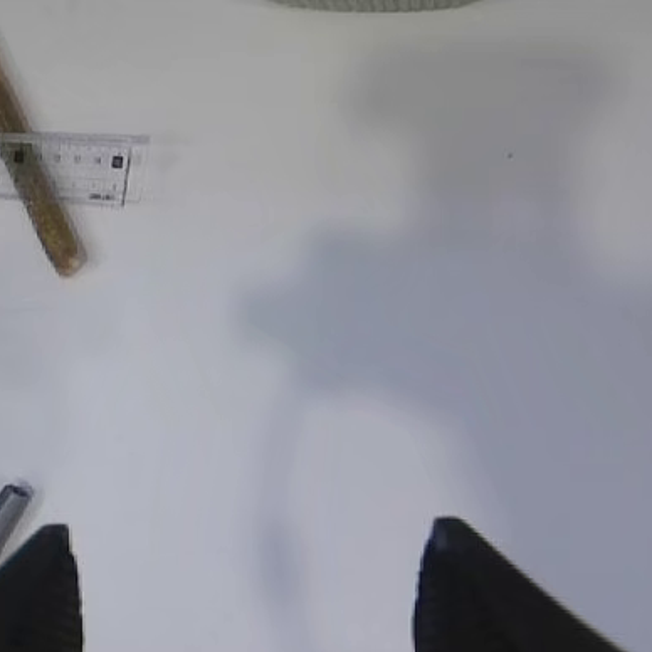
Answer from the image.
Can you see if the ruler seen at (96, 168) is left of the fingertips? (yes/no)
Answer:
yes
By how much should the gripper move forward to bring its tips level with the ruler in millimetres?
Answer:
Roughly 271 millimetres.
